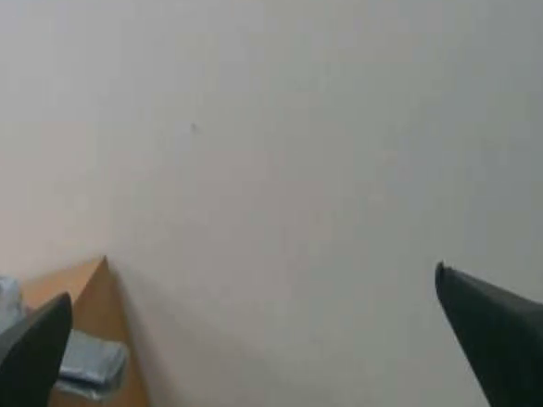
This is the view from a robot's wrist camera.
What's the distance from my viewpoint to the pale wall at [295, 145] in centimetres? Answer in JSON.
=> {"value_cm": 70.2}
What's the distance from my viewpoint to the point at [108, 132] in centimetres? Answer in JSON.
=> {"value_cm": 67.1}
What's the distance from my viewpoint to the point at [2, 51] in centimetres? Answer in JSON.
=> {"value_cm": 63.4}
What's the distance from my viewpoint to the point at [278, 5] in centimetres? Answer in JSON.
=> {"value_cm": 66.3}
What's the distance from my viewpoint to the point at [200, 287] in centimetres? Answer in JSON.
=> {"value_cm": 73.3}
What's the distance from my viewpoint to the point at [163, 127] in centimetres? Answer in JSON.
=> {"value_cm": 67.8}
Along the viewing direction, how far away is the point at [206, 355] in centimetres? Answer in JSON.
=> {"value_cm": 75.7}
